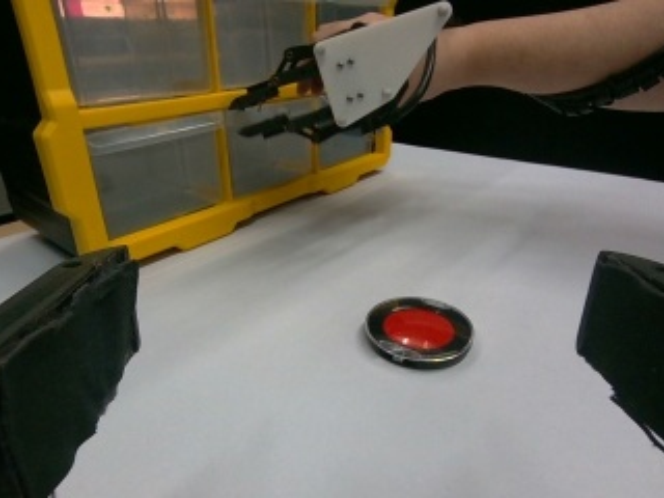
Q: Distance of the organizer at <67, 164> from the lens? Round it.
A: Roughly 11 inches.
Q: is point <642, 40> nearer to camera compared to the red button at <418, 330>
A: No.
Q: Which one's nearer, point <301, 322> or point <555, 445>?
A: Point <555, 445>.
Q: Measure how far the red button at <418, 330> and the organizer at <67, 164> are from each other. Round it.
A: Roughly 10 inches.
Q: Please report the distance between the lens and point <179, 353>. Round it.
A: Roughly 10 inches.
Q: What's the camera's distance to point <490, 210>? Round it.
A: Roughly 18 inches.
